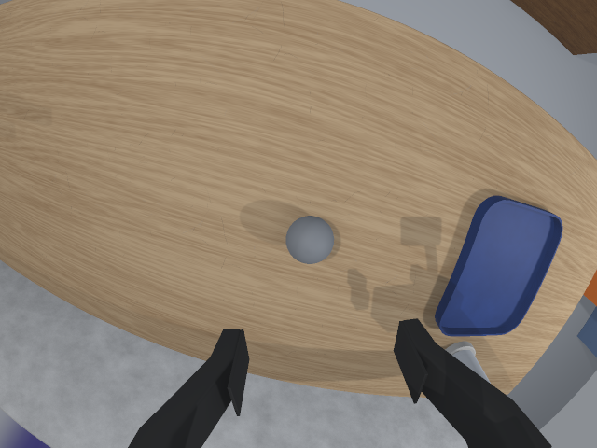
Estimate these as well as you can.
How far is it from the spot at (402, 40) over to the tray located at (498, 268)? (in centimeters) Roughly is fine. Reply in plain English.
43cm or so.
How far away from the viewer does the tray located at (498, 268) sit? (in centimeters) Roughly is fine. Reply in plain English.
About 43cm.
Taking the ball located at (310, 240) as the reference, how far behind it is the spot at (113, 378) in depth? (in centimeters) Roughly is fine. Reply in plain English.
15cm, approximately.
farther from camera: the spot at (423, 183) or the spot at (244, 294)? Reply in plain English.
The spot at (244, 294) is deeper.
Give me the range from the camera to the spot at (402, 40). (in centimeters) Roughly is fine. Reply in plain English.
32cm from the camera.
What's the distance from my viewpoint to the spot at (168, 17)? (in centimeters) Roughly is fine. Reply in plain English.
Approximately 31cm.
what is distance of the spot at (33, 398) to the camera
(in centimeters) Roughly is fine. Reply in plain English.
Around 34cm.
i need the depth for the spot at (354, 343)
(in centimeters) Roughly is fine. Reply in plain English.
I'd say 50cm.
